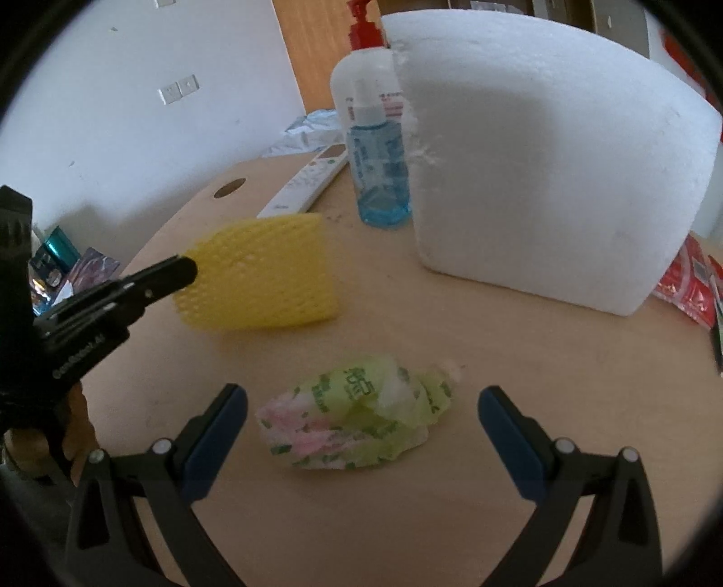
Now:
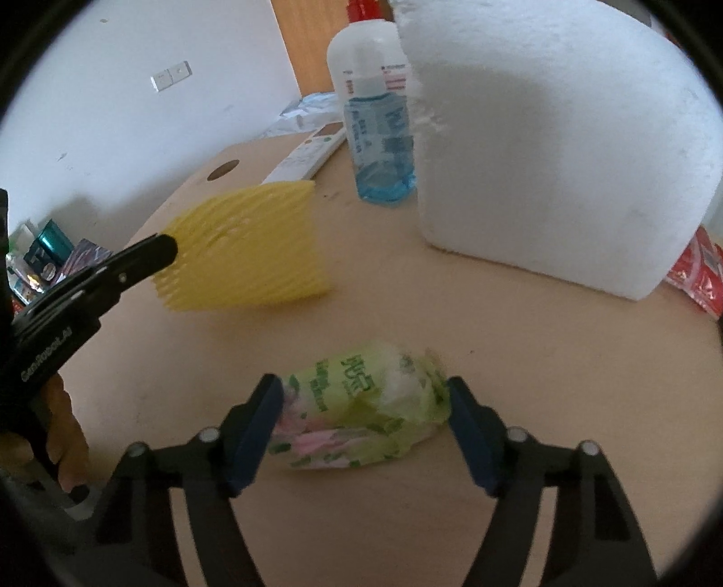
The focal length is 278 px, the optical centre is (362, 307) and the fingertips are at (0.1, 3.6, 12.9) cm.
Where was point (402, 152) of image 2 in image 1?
[401, 177]
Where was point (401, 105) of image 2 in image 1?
[399, 135]
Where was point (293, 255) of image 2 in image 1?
[302, 276]
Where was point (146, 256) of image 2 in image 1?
[169, 275]
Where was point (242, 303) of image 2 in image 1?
[256, 320]
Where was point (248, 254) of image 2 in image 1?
[260, 273]
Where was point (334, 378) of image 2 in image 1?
[336, 383]
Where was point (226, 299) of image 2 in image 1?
[241, 316]
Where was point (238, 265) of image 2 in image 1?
[254, 286]
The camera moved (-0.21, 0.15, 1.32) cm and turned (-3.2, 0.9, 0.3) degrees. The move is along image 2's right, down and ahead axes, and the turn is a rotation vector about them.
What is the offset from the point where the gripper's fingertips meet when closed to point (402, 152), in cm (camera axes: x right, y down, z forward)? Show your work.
Match in image 1: (401, 177)
Lens distortion: too large to triangulate
Depth by eye ≈ 17.6 cm
Right of the camera ≈ 2.9 cm
Down from the camera ≈ -11.2 cm
Offset = (right, down, depth) - fingertips = (2.9, -11.2, 17.6) - (0.1, 3.6, 12.9) = (2.8, -14.8, 4.7) cm
Would the fingertips close on that exact spot? no
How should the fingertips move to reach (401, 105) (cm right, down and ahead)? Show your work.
Match in image 1: (399, 135)
Lens distortion: too large to triangulate
Depth by eye ≈ 15.0 cm
Right of the camera ≈ 2.7 cm
Down from the camera ≈ -13.6 cm
Offset = (right, down, depth) - fingertips = (2.7, -13.6, 15.0) - (0.1, 3.6, 12.9) = (2.6, -17.2, 2.1) cm
Would the fingertips close on that exact spot? no
